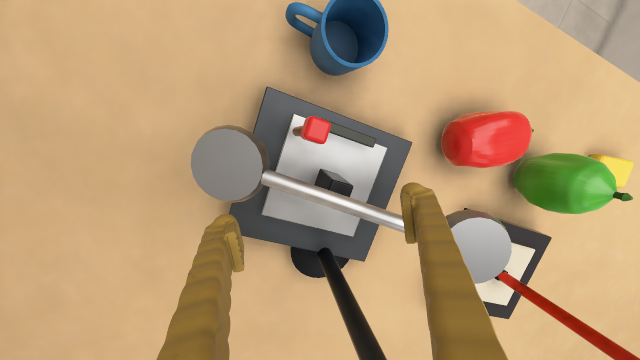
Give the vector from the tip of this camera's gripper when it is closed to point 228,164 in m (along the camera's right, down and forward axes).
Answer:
(-0.086, -0.050, 0.009)

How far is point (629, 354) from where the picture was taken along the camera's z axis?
0.967 feet

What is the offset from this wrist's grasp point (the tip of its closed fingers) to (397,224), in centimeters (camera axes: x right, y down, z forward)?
(7.3, 0.7, 1.5)

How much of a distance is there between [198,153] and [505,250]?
0.304 meters

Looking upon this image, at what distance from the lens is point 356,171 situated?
359mm

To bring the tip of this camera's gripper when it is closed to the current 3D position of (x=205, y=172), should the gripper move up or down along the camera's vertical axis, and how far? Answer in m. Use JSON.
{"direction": "up", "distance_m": 0.042}

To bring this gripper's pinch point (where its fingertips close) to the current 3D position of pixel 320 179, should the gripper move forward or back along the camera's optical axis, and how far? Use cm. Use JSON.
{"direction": "forward", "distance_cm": 9.8}

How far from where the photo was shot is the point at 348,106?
1.212 feet

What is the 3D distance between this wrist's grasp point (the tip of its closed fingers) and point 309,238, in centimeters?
15.7

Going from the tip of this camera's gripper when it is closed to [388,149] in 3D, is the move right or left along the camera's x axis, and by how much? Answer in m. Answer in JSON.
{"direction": "right", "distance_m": 0.098}

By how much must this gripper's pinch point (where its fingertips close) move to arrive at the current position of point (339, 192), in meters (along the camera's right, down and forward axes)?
(0.021, -0.021, 0.061)

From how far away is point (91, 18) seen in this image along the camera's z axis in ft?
0.932

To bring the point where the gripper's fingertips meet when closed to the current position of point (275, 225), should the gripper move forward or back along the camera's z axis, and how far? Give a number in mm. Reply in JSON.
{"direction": "forward", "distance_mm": 131}

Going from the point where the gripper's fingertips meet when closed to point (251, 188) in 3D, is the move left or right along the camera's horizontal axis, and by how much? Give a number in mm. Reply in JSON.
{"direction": "left", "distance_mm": 65}

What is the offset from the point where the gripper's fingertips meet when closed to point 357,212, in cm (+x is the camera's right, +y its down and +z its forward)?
(3.5, -0.4, 1.5)

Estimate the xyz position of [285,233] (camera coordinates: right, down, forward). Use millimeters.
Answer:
(-49, 76, 369)

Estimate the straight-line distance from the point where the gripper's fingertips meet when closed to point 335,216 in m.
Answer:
0.140

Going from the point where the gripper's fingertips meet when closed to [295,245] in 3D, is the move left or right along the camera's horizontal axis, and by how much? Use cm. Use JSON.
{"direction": "left", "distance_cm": 3.6}
